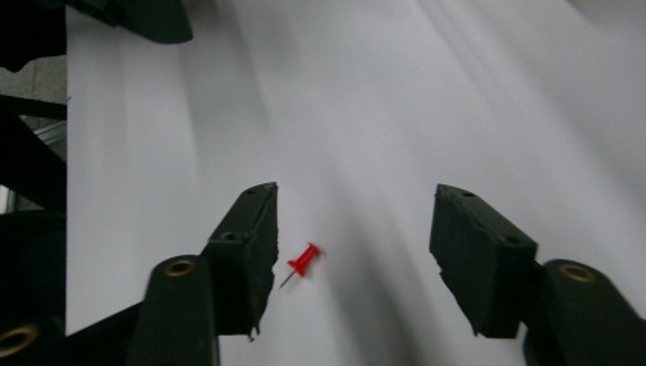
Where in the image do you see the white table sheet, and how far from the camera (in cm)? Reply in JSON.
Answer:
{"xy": [427, 107], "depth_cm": 16.1}

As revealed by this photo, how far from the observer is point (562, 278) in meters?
0.062

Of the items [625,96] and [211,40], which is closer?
[625,96]

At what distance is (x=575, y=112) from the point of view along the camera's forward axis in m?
0.146

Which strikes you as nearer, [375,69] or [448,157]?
[448,157]

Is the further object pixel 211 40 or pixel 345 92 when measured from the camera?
pixel 211 40

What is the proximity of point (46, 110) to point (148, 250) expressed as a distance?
1.176m

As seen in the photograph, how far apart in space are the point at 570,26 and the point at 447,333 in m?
0.160

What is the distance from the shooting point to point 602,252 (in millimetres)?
122

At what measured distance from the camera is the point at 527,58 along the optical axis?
0.161 m

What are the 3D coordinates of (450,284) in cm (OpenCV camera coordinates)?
(3.3, 2.6, 8.6)

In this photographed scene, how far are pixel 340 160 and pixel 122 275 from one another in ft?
0.379

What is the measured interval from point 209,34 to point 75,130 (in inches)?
3.96

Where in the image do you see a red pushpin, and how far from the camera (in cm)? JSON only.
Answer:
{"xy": [302, 260], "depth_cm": 13.8}

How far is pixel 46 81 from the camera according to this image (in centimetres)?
118.5

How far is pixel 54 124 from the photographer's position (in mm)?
1048

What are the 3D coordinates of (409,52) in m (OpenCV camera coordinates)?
(0.046, -0.069, 0.176)

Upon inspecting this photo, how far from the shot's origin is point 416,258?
0.133 meters

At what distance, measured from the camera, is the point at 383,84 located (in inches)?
6.72
